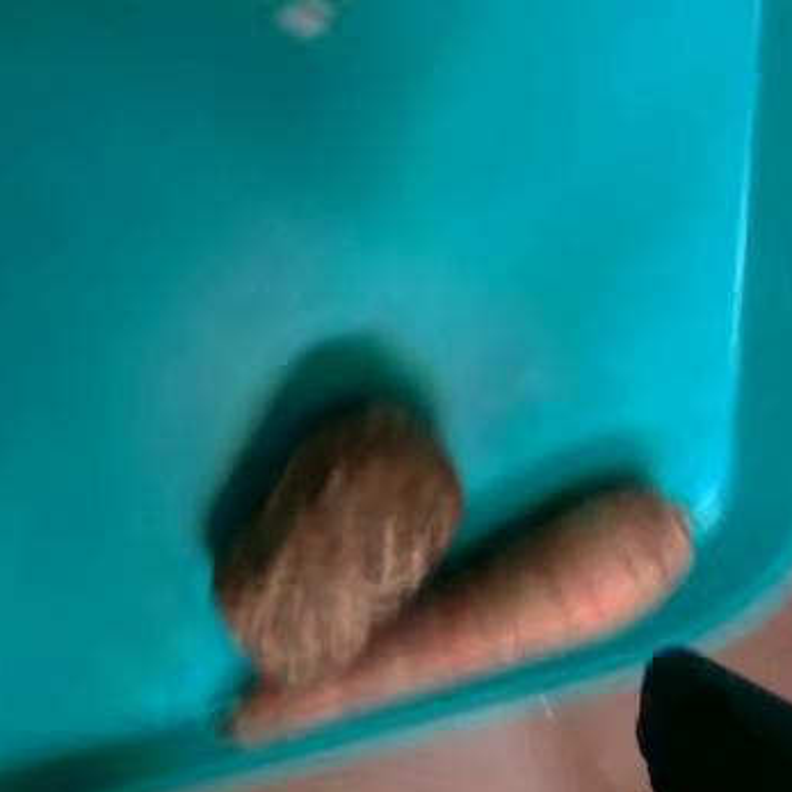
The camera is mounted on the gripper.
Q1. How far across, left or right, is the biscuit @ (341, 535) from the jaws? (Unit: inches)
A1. 0.4 inches to the right, more or less.

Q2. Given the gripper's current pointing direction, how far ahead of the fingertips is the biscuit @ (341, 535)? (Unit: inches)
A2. Around 1.6 inches forward.

